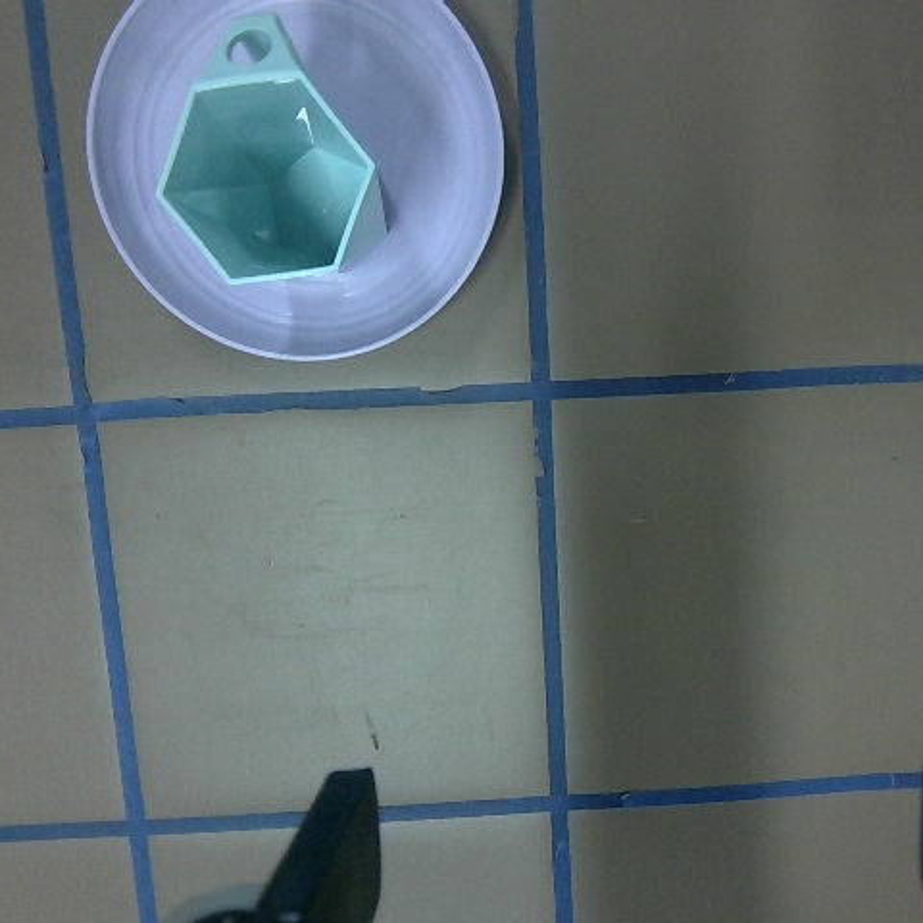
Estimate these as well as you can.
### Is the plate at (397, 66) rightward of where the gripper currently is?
No.

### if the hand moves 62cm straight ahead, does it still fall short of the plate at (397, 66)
No.

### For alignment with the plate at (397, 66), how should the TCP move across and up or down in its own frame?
10.3cm to the left, 22.2cm up.

